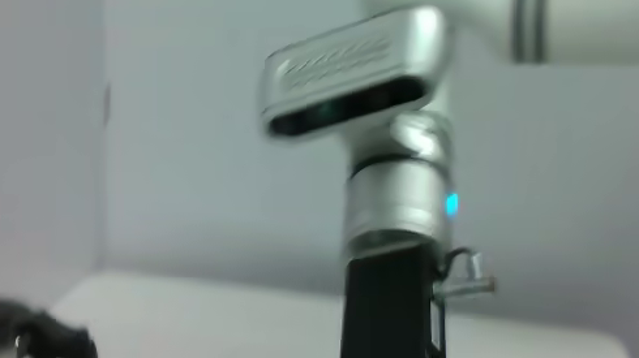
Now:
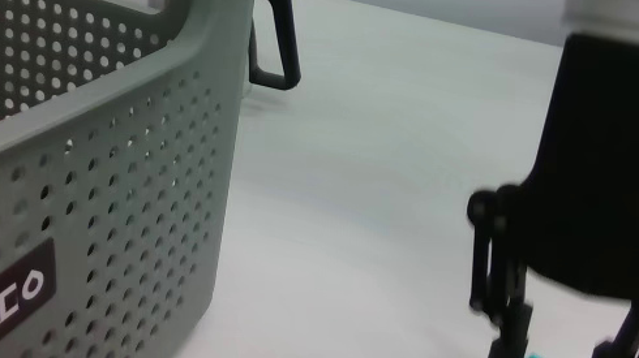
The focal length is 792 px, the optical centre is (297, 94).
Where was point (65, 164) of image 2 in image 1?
out of view
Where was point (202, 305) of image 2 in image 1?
out of view
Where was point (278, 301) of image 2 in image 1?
out of view
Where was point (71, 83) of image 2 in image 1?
out of view
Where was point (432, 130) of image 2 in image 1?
out of view
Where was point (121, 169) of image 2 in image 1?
out of view
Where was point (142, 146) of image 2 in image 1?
out of view
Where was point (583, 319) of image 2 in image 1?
out of view
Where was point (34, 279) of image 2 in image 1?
out of view
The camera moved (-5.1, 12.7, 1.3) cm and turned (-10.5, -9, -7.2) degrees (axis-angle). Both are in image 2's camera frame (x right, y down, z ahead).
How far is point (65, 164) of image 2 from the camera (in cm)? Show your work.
Match in image 1: out of view, so can't triangulate
Estimated depth ≈ 22.7 cm
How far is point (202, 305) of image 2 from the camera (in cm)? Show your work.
Match in image 1: out of view, so can't triangulate
Estimated depth ≈ 36.3 cm
